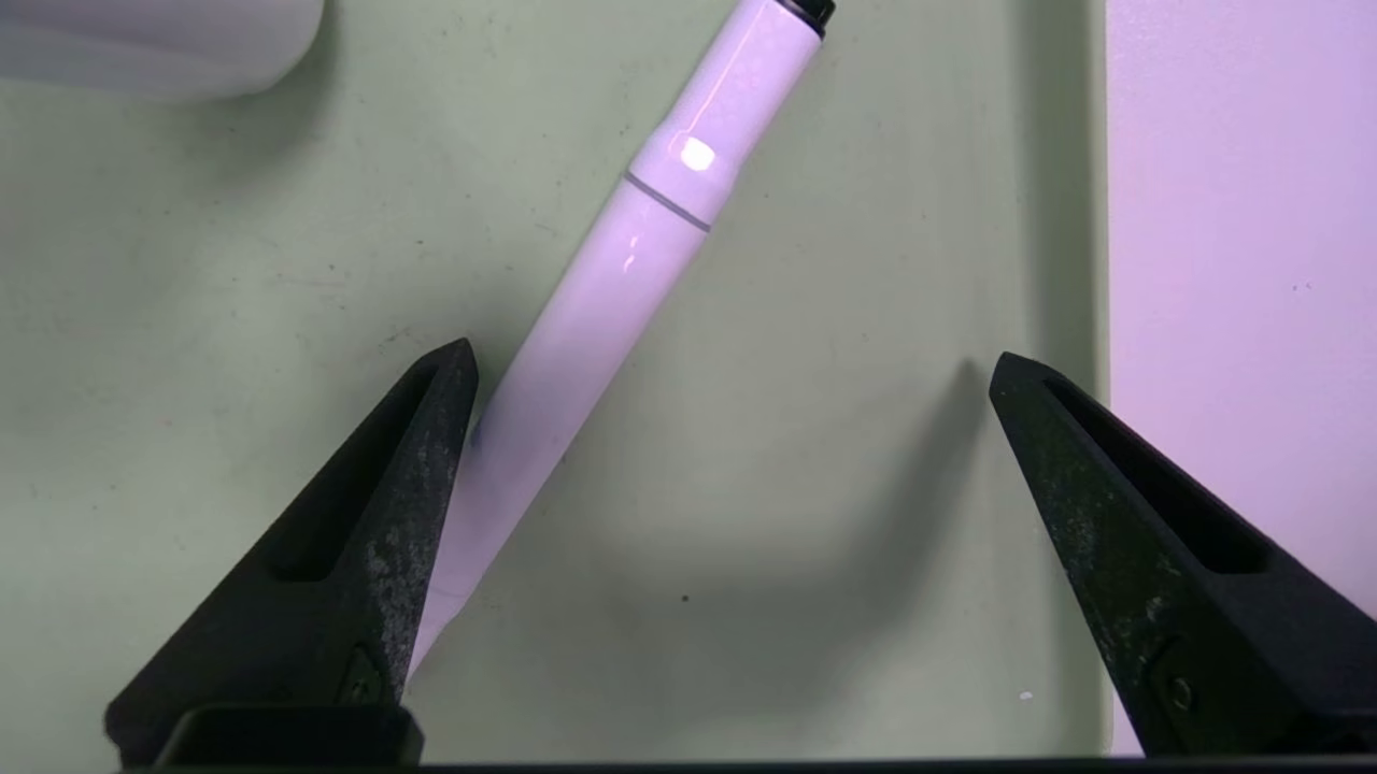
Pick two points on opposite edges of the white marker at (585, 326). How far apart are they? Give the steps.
Physical size ≈ 1.6 cm
Edge pixels: (547, 304), (628, 352)
Size in the image = √((628 - 547)² + (352 - 304)²) = 94 px
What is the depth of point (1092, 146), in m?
0.119
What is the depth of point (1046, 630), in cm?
16.0
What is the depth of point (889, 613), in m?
0.156
